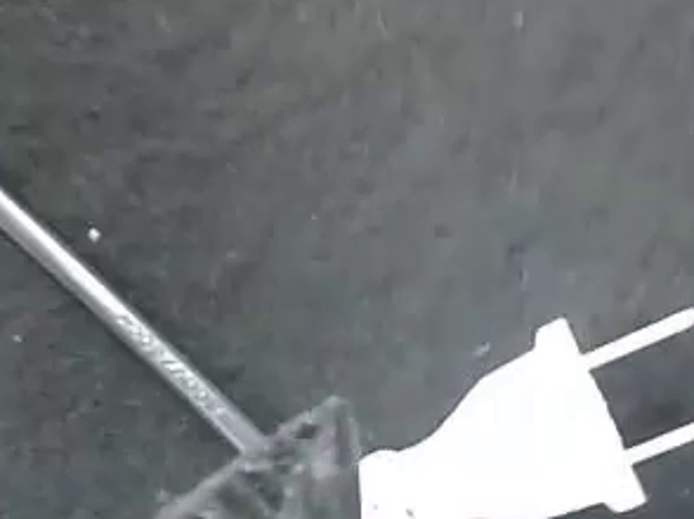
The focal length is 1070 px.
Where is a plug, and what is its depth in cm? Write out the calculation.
Pixel: (527, 449)
Endpoints: (537, 336), (558, 514)
Size in the image = √((558 − 537)² + (514 − 336)²) = 179 px
True size ≈ 2.6 cm
Depth = focal length × true size / size in the image = 1070 × 2.6 / 179 = 15.5 cm
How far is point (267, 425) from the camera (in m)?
0.16
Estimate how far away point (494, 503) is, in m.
0.16
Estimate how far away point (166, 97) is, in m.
0.16
